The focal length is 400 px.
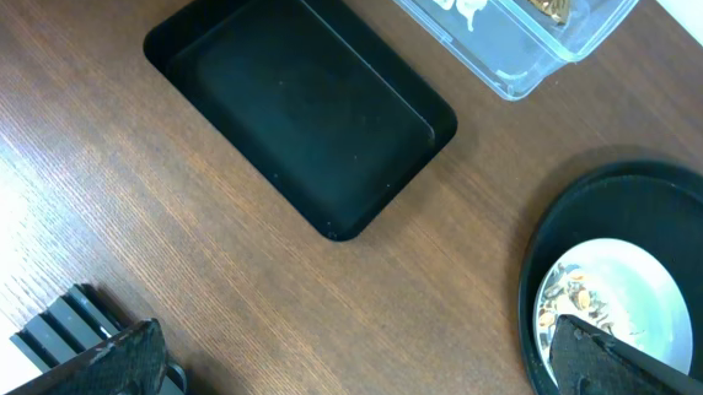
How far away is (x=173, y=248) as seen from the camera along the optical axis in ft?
1.24

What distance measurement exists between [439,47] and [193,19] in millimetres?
270

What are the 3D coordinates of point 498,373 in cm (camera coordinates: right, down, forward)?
(15.1, 18.2, 40.4)

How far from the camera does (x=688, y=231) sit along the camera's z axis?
1.554 ft

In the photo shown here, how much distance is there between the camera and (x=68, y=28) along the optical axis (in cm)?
40.2

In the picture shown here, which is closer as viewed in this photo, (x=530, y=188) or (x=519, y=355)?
(x=519, y=355)

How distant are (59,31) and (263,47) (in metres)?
0.20

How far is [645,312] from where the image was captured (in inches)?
17.12

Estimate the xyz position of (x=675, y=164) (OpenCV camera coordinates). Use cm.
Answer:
(41.4, -4.2, 49.3)

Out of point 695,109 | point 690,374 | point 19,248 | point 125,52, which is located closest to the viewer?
point 19,248

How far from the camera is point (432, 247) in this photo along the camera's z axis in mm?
419

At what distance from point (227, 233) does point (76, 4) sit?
11.08 inches

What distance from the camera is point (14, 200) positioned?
0.36 metres

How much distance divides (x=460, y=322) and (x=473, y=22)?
34.7 centimetres

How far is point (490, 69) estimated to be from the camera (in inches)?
18.40

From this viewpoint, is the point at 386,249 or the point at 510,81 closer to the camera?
the point at 386,249

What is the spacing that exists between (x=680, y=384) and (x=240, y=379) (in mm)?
369

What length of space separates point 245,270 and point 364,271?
116mm

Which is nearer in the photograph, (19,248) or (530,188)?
(19,248)

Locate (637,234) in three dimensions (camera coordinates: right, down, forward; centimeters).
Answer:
(33.9, 4.5, 46.0)

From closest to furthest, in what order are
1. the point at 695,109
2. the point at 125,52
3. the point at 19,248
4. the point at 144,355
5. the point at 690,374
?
the point at 144,355 < the point at 19,248 < the point at 125,52 < the point at 690,374 < the point at 695,109

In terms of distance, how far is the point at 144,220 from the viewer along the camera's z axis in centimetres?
37.9

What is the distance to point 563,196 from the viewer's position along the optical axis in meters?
0.44
